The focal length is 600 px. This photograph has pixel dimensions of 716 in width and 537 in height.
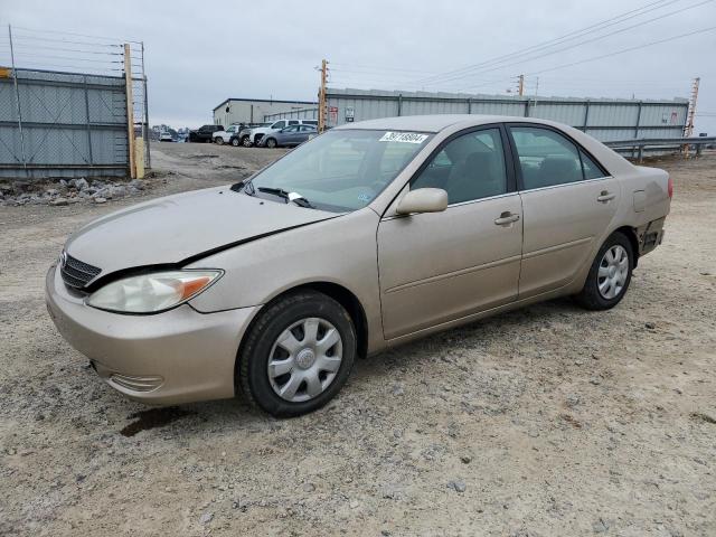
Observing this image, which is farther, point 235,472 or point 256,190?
point 256,190

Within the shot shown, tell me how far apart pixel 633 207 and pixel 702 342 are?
1.14m

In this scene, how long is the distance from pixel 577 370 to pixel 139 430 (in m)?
2.58

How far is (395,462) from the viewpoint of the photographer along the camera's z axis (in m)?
2.74

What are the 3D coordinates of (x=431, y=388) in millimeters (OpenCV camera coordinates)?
(426, 698, 3465)

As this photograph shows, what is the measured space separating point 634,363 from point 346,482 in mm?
2246

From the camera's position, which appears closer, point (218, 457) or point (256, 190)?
point (218, 457)

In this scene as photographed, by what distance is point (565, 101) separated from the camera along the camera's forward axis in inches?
888

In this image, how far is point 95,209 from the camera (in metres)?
10.8

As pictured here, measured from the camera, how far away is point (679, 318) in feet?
15.4

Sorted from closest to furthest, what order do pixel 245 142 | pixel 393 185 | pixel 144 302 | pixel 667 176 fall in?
pixel 144 302, pixel 393 185, pixel 667 176, pixel 245 142

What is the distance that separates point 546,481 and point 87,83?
13618 millimetres

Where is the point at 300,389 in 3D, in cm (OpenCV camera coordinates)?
(-30, 63, 310)

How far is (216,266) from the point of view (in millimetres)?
2773

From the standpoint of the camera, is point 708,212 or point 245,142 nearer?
point 708,212

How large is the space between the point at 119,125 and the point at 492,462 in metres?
13.3

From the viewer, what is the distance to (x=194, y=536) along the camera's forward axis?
2268 mm

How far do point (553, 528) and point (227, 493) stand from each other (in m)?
1.32

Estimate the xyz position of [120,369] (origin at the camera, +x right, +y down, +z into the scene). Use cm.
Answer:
(-109, 46, 273)

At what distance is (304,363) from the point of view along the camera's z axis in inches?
120

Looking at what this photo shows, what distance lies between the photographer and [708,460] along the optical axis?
109 inches

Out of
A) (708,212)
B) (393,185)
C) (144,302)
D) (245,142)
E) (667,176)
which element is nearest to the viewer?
(144,302)

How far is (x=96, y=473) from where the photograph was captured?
266cm
